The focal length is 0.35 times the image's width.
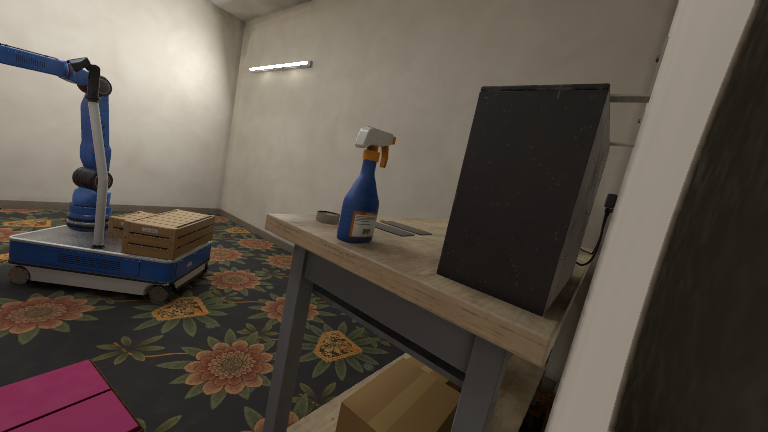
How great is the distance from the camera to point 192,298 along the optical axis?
6.060 feet

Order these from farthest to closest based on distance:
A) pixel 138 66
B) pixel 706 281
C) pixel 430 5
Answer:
pixel 138 66, pixel 430 5, pixel 706 281

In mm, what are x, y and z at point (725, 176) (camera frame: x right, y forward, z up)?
(445, 382, 51)

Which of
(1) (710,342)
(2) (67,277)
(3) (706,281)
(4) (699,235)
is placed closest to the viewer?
(1) (710,342)

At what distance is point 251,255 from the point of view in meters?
2.81

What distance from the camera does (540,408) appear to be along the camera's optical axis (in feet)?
4.92

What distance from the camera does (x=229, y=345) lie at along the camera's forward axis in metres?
1.49

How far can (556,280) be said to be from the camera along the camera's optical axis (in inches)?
16.53

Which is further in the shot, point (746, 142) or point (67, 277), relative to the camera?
point (67, 277)

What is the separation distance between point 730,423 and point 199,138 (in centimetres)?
456.4

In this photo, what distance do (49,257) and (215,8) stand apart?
11.122 ft

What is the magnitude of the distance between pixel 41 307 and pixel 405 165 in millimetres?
2220

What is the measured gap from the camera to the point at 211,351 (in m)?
1.42

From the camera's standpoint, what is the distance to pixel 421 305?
1.401 ft

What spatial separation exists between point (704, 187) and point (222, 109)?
14.913 feet

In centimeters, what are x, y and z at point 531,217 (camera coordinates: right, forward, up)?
(19.9, 39.6, -0.2)

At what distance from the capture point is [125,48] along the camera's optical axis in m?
3.05

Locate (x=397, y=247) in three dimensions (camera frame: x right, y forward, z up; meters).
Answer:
(0.028, 0.612, -0.066)

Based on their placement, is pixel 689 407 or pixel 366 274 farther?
pixel 366 274

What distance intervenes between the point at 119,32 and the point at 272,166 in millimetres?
1958

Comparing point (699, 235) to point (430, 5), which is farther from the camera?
point (430, 5)

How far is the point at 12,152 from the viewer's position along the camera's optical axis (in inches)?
104.54

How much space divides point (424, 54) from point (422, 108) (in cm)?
40.3
